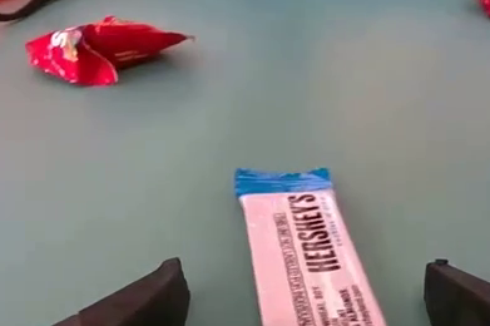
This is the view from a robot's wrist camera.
left-right and up-down from the gripper axis to the white-and-blue bar at 326,303: 0.4 cm to the right and 0.1 cm down
camera-to-white-and-blue bar at 326,303 distance: 10.1 cm
